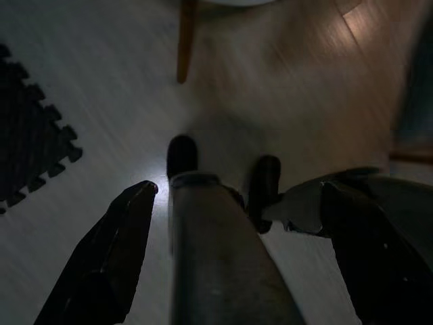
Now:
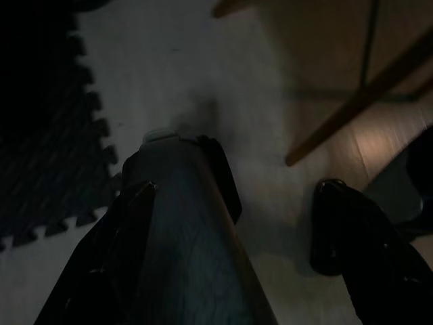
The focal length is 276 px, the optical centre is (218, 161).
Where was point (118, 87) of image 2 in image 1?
[31, 49]
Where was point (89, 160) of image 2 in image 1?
[37, 122]
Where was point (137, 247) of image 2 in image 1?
on the gripper
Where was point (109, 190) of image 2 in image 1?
[64, 141]
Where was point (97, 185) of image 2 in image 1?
[53, 140]
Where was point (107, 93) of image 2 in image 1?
[24, 58]
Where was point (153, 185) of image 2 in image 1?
on the gripper
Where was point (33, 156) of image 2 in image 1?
out of view
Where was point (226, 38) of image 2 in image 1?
out of view
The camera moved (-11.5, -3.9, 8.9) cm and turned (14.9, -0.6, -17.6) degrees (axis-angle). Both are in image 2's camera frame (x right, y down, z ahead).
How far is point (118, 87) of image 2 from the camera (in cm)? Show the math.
Same point in image 1: (31, 49)
Lens distortion: small
With the camera's turn undone = (31, 49) rotated by (-14.9, 0.6, 17.6) degrees = (79, 81)
Parallax in x = 79 - 118 = -39 px
Pixels from centre = 79 - 218 = -139 px
Depth = (focal length * move right - pixels from centre * move ahead) / parallax = (276 * (-11.5) - (-139) * 8.9) / (-39) = (-3174 - (-1237.1)) / (-39) = -1936.9 / (-39) = 49.7 cm
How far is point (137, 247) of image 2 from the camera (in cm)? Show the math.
Same point in image 1: it moves with the camera, so can't triangulate
Depth by eye: about 8.8 cm
